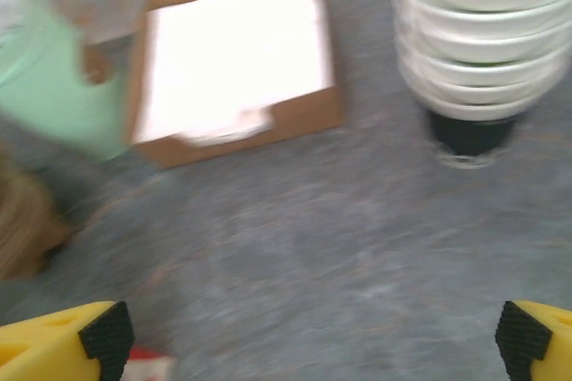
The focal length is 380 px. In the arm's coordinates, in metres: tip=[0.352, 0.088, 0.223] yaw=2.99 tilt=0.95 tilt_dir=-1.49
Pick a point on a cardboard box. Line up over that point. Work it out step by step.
Cardboard box: at (315, 112)
Where the gripper would land: (403, 348)
Error right in the image ~ -0.053 m
Error up in the image ~ 0.193 m
Image right, in the arm's axes = (cos(yaw), sin(yaw)) = (cos(2.99), sin(2.99)) = (-0.989, 0.151)
Image up, in the arm's axes = (-sin(yaw), cos(yaw)) = (-0.151, -0.989)
Move = error right * image right + error up * image up = -0.053 * (-0.989, 0.151) + 0.193 * (-0.151, -0.989) = (0.023, -0.199) m
Goal = tip + move = (0.352, 0.088) + (0.023, -0.199) = (0.375, -0.111) m
Length of the move = sqrt(0.023**2 + (-0.199)**2) = 0.200 m
Lined up to begin with (within 0.02 m)? 0.200 >= 0.02, so no
